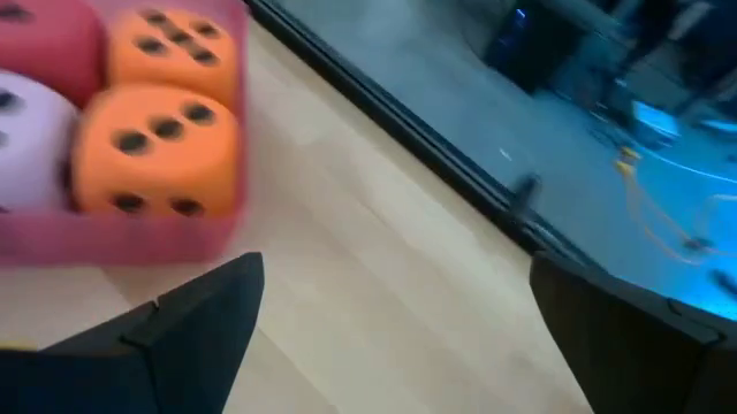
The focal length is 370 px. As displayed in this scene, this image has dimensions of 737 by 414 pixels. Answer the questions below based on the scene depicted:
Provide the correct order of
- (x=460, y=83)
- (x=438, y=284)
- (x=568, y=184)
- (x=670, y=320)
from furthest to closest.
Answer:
(x=460, y=83) > (x=568, y=184) > (x=438, y=284) > (x=670, y=320)

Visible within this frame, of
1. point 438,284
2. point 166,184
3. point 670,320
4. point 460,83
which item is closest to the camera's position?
point 670,320

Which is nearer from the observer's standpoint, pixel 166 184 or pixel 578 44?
pixel 166 184

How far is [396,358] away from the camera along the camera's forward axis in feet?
0.891

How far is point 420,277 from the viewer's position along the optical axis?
32.1 cm

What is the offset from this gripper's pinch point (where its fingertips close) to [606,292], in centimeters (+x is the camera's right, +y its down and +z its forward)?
(4.0, 0.0, -3.1)

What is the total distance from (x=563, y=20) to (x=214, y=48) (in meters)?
2.432

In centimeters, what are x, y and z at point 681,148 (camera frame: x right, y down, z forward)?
(201.8, -37.9, 237.2)

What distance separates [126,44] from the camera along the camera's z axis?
0.241 meters

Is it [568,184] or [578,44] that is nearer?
[568,184]

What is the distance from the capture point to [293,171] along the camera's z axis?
1.120ft

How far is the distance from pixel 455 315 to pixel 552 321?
0.222 meters

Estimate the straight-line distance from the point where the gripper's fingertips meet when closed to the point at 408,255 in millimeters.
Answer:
223

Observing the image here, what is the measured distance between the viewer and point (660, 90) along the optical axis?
98.90 inches

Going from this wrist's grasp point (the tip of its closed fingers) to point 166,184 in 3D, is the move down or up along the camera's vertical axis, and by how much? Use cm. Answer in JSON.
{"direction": "up", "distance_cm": 3.1}

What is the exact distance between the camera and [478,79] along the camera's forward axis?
86.82 inches

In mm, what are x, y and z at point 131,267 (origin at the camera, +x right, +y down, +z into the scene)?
(-155, 39, 245)

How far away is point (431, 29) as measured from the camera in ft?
7.974

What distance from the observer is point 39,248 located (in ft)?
0.684

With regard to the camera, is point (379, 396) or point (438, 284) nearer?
point (379, 396)

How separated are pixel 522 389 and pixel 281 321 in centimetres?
19.3

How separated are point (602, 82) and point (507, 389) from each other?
2.807 m

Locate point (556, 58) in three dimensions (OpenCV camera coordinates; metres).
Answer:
(1.144, -0.905, 2.234)

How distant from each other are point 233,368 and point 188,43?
0.835 ft

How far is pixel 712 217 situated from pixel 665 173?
342 mm

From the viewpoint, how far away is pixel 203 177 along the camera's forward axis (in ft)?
0.683

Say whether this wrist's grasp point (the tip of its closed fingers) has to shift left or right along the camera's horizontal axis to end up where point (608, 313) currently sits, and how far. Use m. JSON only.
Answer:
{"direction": "right", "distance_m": 0.040}
